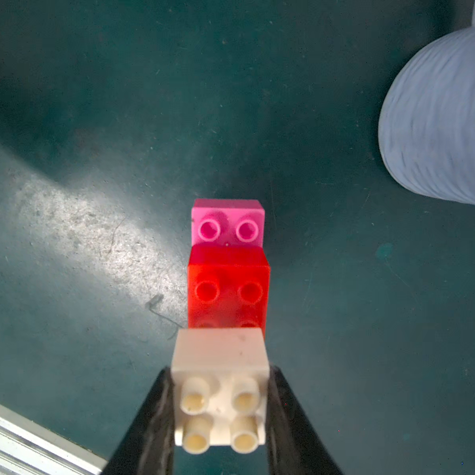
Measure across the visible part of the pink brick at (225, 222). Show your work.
Physical size: about 3.2 cm
Edges: (191, 222), (264, 223)
Size in pixels = sqrt((264 - 191)^2 + (223 - 222)^2) = 73 px
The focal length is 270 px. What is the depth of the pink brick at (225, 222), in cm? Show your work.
Depth = focal length * physical size / size in pixels = 270 * 3.2 / 73 = 11.8 cm
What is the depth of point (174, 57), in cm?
18.7
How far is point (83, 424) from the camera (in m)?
0.278
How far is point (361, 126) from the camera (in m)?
0.200
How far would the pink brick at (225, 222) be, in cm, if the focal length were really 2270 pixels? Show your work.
Depth = focal length * physical size / size in pixels = 2270 * 3.2 / 73 = 99.5 cm
